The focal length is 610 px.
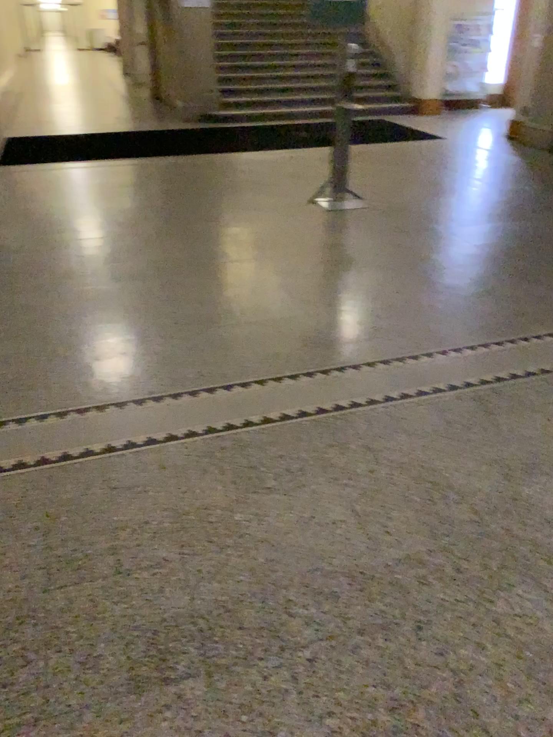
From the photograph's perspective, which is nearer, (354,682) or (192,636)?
(354,682)

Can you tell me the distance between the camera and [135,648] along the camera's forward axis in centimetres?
164

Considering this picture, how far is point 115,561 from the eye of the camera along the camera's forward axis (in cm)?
190

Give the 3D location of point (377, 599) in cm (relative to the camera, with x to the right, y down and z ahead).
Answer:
(30, 70, 178)

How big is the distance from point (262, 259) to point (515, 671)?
10.5ft

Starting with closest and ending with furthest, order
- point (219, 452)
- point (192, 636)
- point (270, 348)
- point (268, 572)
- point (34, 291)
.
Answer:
1. point (192, 636)
2. point (268, 572)
3. point (219, 452)
4. point (270, 348)
5. point (34, 291)

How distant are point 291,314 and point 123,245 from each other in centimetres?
172

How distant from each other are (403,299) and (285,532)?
207cm

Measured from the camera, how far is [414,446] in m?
2.42

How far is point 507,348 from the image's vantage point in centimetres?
317

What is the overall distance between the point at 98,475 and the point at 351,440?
990 millimetres

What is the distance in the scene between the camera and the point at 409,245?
14.8ft

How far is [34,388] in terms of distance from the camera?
9.10 ft

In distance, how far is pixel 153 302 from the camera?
3.67m

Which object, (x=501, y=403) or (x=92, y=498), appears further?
(x=501, y=403)

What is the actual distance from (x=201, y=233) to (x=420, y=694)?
12.7 ft

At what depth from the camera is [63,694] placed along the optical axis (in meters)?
1.53

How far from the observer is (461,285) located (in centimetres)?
390

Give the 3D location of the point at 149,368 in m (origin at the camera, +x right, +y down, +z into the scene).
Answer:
(-0.61, 0.04, 2.96)

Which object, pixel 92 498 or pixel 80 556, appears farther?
pixel 92 498

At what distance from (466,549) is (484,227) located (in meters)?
3.49

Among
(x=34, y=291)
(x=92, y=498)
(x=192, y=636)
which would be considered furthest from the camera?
(x=34, y=291)

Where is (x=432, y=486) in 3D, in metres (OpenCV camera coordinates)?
(0.57, 0.46, 2.21)
